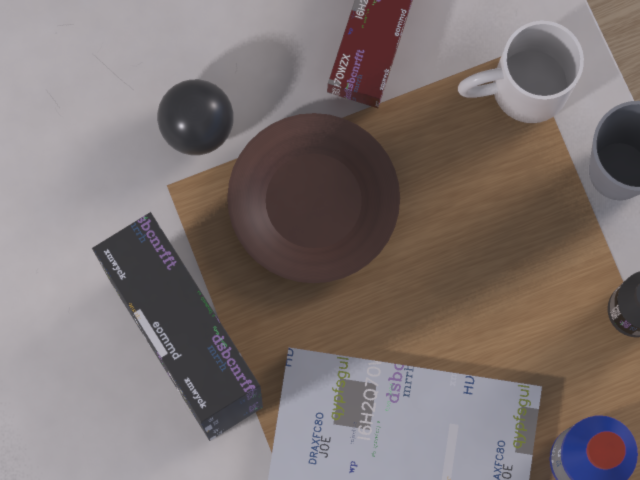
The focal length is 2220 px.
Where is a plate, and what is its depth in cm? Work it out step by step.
Position in the image: (313, 198)
Opposite edges: (227, 198), (399, 198)
Size in the image = 399 - 227 = 172 px
Real size: about 15.0 cm
Depth = focal length * real size / size in the image = 2220 * 15.0 / 172 = 193.6 cm
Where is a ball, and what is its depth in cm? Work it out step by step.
Position in the image: (195, 117)
Opposite edges: (157, 117), (233, 117)
Size in the image = 233 - 157 = 76 px
Real size: about 6.6 cm
Depth = focal length * real size / size in the image = 2220 * 6.6 / 76 = 192.8 cm
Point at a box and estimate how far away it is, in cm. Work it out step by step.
Position in the image: (180, 326)
Opposite edges: (150, 344), (210, 307)
Size in the image = sqrt((210 - 150)^2 + (344 - 307)^2) = 70 px
Real size: about 5.5 cm
Depth = focal length * real size / size in the image = 2220 * 5.5 / 70 = 174.4 cm
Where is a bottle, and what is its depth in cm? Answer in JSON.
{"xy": [594, 451], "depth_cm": 179.5}
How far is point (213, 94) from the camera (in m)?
1.913
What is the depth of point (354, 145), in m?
1.953
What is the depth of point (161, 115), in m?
1.918
